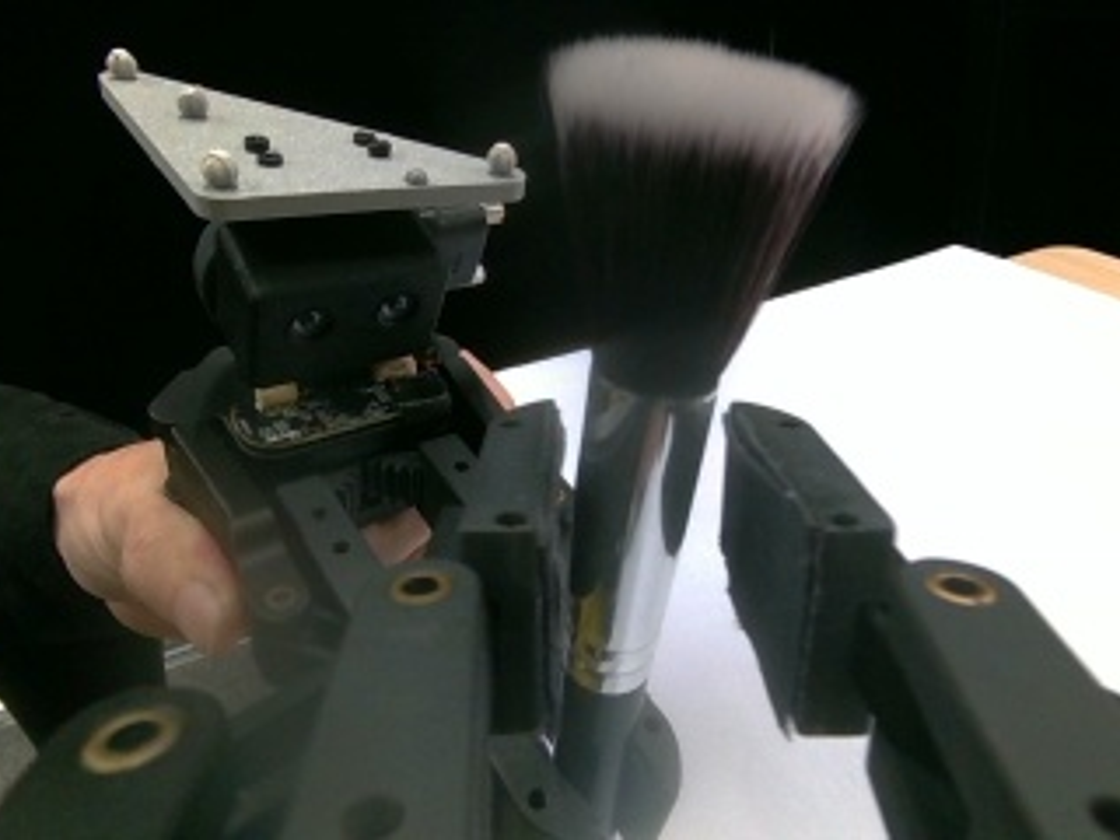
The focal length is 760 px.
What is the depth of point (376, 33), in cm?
75.2
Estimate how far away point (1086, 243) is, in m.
1.089
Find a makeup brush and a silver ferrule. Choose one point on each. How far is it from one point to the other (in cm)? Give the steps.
Makeup brush: at (705, 131), depth ≈ 7.4 cm
Silver ferrule: at (642, 449), depth ≈ 9.1 cm
Offset in the image plane ≈ 3.2 cm
Depth offset = 9.1 - 7.4 = 1.7 cm
Distance = √(offset in the image plane² + depth offset²) = √(3.2² + 1.7²) = 3.6 cm
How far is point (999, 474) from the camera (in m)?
0.354
